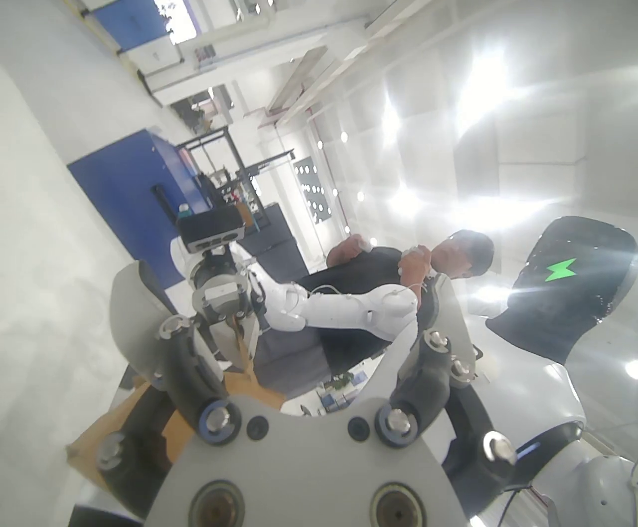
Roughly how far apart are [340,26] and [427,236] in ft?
15.290

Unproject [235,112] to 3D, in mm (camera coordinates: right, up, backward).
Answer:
(-2042, 4156, -6435)

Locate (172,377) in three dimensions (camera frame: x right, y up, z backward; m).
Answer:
(-0.040, -0.033, -0.067)

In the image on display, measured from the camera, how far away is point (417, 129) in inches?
176.78

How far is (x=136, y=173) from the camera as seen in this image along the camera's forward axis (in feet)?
1.955

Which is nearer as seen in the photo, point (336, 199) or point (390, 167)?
point (390, 167)

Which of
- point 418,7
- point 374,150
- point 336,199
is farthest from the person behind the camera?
point 336,199

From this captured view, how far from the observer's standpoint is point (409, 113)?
4519 mm

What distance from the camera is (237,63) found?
184.39 inches

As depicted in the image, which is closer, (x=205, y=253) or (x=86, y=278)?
(x=205, y=253)

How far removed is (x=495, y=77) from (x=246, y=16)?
15.972 feet

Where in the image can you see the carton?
(91, 435)

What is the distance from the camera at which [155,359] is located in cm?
7.8

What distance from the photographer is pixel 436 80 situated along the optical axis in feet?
12.461

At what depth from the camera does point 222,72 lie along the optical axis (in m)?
4.799

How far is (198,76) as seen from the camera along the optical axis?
4711 millimetres

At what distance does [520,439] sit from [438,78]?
16.833ft

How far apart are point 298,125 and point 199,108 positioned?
9.107 feet
